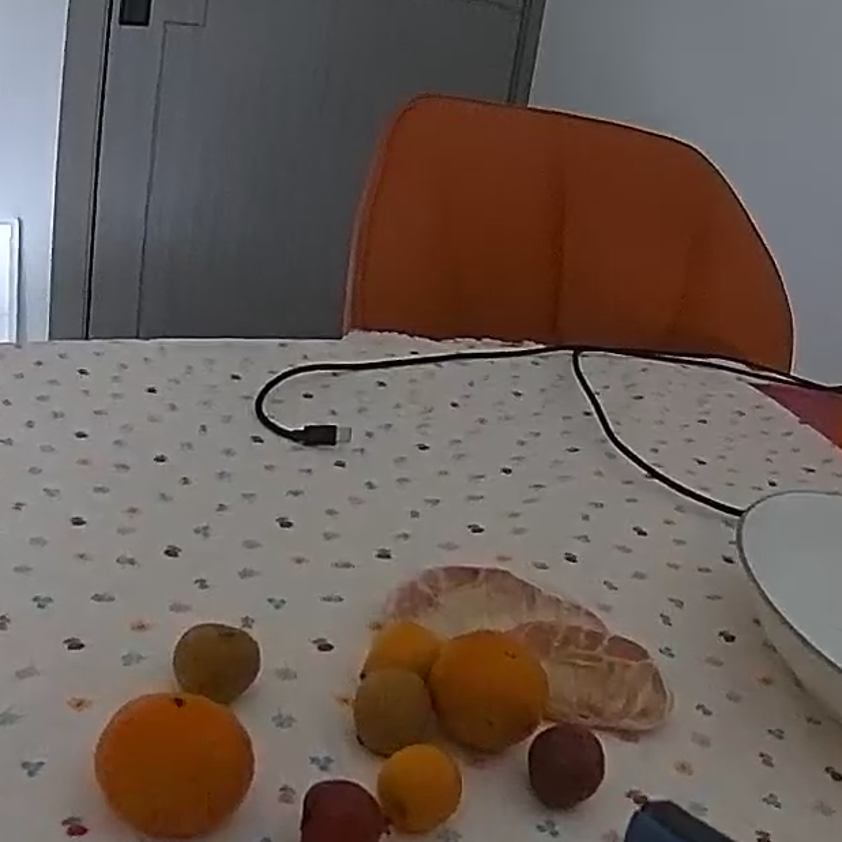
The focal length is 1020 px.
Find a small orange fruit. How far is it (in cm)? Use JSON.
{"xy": [176, 763], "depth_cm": 26.6}
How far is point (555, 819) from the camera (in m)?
0.300
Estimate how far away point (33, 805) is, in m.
0.278
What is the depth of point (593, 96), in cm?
160.0
